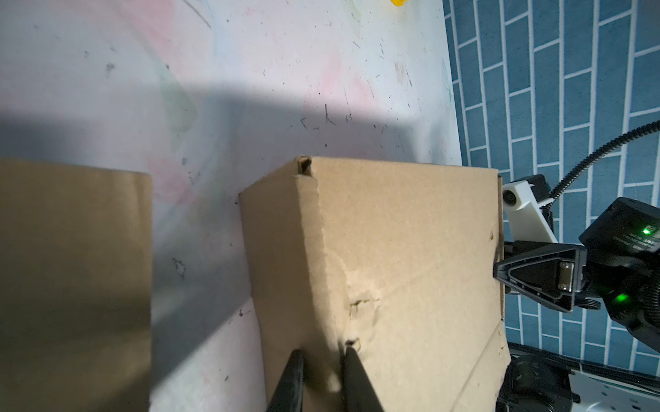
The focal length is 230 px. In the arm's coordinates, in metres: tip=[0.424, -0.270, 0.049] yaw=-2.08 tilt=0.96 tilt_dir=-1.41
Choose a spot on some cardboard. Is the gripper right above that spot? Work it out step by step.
Cardboard: pixel (374, 243)
Where the gripper would land: (277, 340)
Error right in the picture ~ 0.029 m
Error up in the picture ~ 0.043 m
Picture right, in the arm's axes = (cos(yaw), sin(yaw)) = (cos(-2.08), sin(-2.08)) = (-0.487, -0.873)
Picture up, in the arm's axes = (-sin(yaw), cos(yaw)) = (0.873, -0.487)
Move = error right * picture right + error up * picture up = 0.029 * (-0.487, -0.873) + 0.043 * (0.873, -0.487) = (0.023, -0.046) m
New position = tip + move = (0.424, -0.270) + (0.023, -0.046) = (0.447, -0.316) m
Distance to move = sqrt(0.023**2 + (-0.046)**2) = 0.051 m
Lined up (within 0.02 m)? 0.051 >= 0.02, so no
